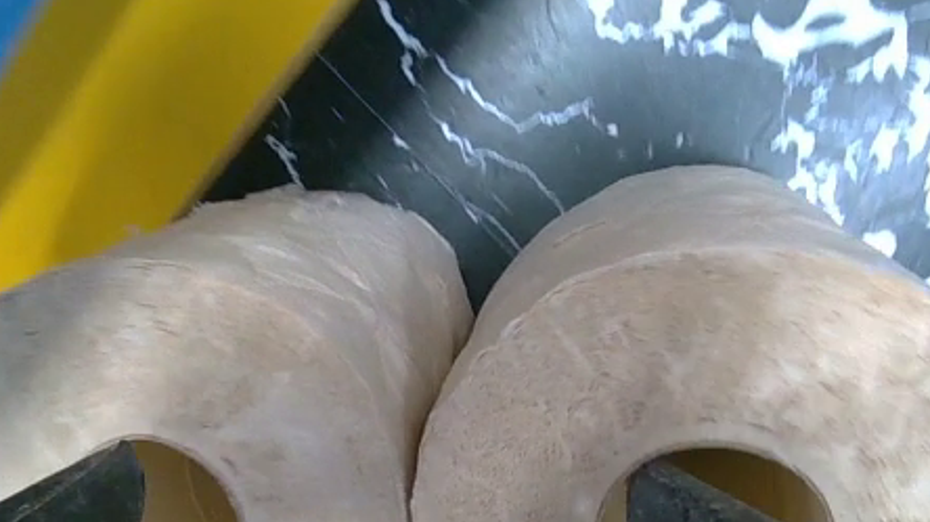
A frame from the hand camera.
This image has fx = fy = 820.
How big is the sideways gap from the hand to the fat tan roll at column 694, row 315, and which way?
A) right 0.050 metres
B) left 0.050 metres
A
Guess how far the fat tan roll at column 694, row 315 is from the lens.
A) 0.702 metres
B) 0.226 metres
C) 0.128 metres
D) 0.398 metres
C
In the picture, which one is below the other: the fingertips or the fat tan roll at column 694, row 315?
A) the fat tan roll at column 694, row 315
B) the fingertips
B
